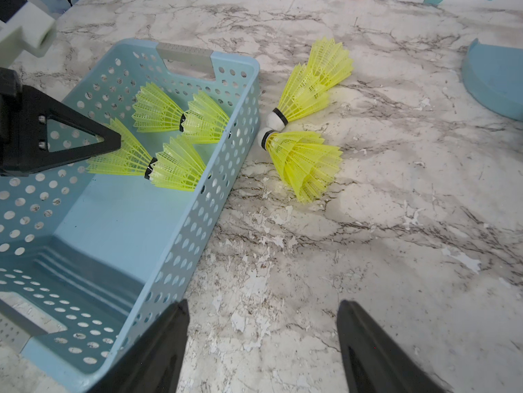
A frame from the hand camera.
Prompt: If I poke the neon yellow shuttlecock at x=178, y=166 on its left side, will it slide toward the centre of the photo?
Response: yes

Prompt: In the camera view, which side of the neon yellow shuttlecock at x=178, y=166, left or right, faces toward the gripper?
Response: right

